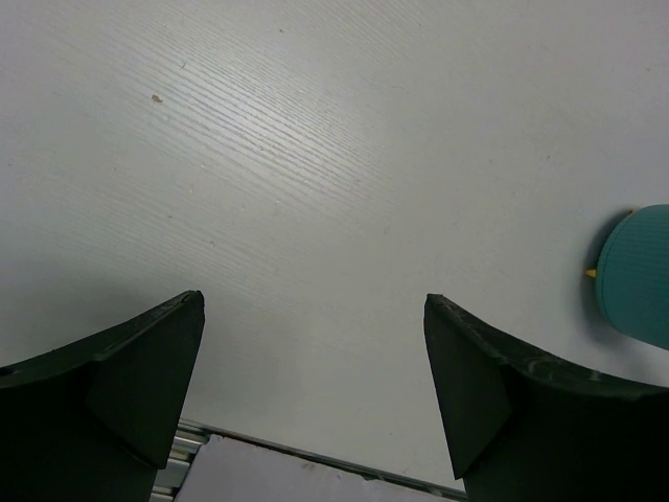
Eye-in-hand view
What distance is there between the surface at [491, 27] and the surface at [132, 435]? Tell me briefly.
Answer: The estimated distance from the surface at [132, 435] to the surface at [491, 27] is 40.1 centimeters.
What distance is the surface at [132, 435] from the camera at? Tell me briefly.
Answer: The surface at [132, 435] is at a depth of 9.7 centimeters.
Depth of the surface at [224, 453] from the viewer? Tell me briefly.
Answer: From where the picture was taken, the surface at [224, 453] is about 32.5 centimeters away.
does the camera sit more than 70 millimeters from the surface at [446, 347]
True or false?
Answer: true
